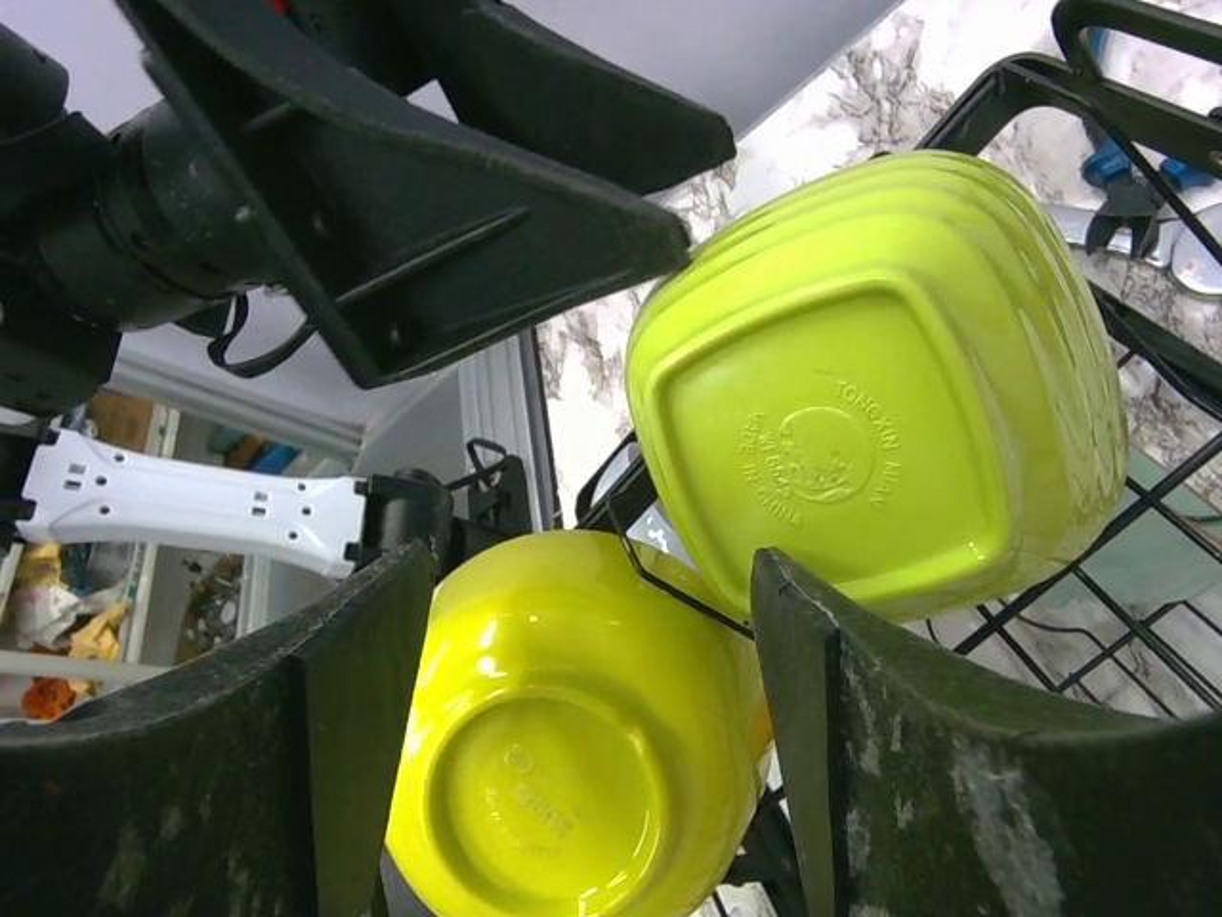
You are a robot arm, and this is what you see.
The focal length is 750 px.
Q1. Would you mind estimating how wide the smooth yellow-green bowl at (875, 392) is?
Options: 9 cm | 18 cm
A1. 9 cm

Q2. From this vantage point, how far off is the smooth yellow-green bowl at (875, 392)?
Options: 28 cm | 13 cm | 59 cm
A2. 13 cm

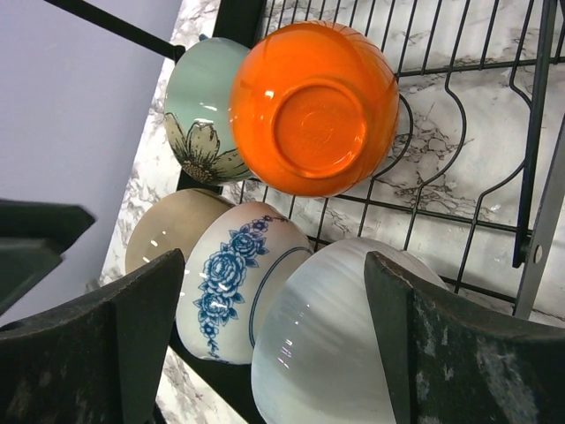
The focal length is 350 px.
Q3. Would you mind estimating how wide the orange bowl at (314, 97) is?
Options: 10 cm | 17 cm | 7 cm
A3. 10 cm

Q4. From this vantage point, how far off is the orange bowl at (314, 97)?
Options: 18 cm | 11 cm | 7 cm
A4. 18 cm

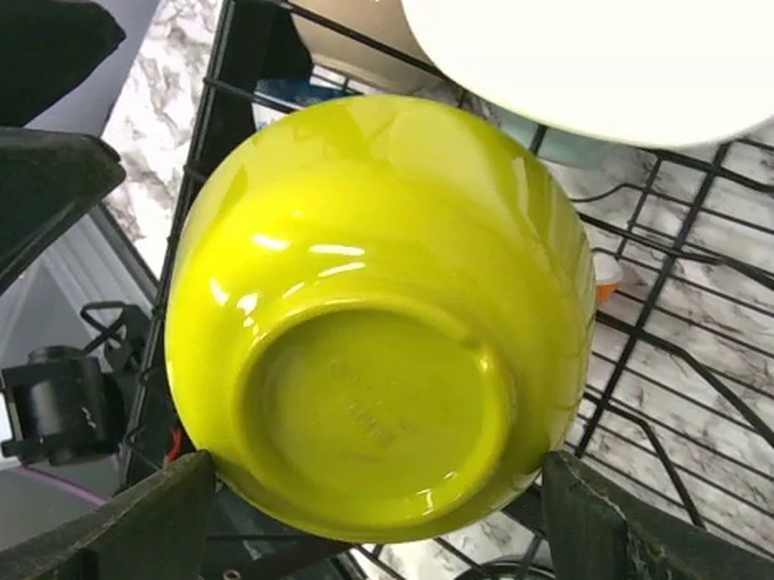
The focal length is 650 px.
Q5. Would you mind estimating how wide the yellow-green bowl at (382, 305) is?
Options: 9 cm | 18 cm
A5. 9 cm

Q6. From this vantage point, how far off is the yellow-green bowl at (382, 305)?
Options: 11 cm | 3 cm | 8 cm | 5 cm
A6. 11 cm

